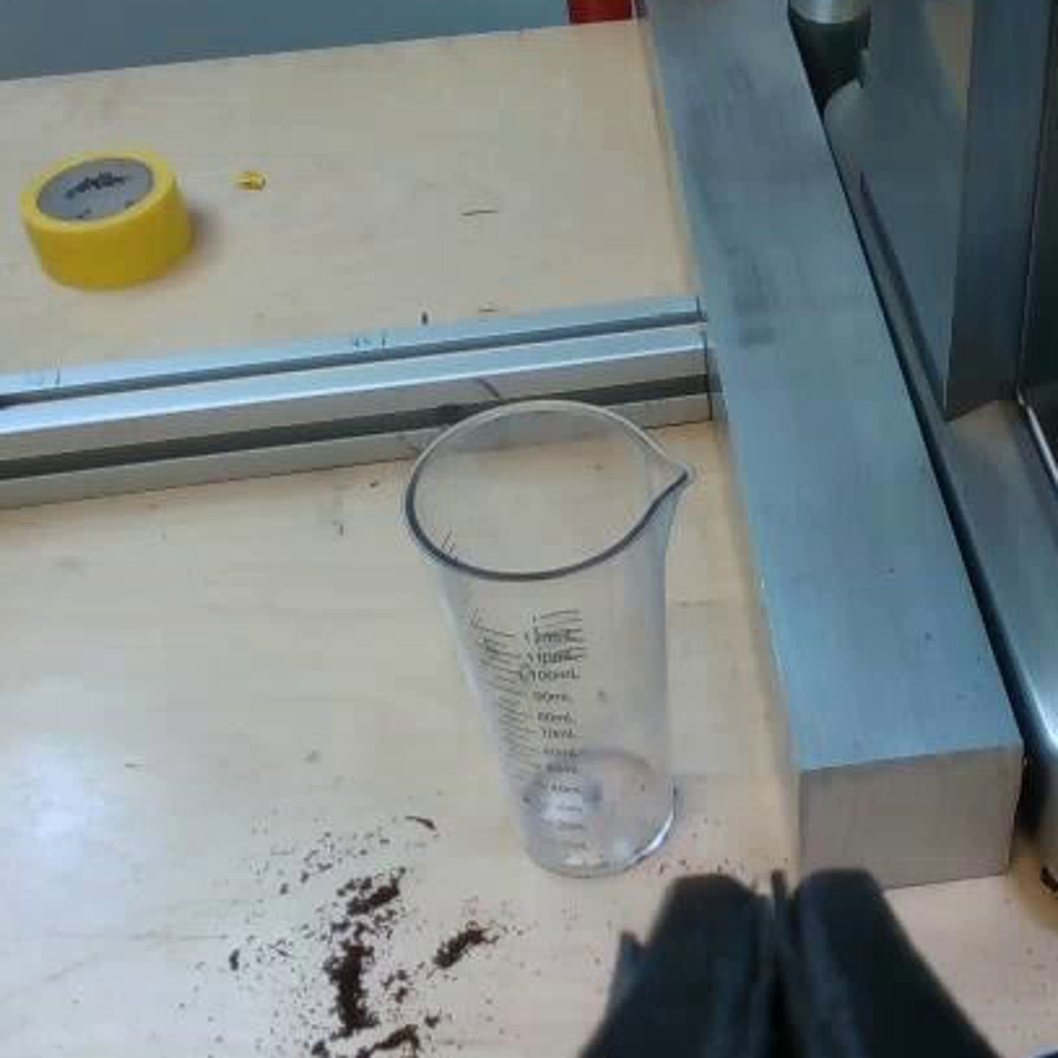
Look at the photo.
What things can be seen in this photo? A clear measuring cylinder, a roll of yellow tape, metal bars, dark crumbs and black gripper fingers are on or above a pale wooden surface.
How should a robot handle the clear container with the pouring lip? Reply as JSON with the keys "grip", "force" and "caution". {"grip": "around the side walls", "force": "gentle", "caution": "keep it upright and avoid knocking the metal bar beside it"}
Is the yellow tape roll located at x=110, y=214's width under 3.8 centimeters? Yes or no? No.
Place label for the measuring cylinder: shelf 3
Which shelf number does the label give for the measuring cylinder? Shelf 3
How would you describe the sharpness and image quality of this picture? Slightly soft and grainy, with the gripper blurred
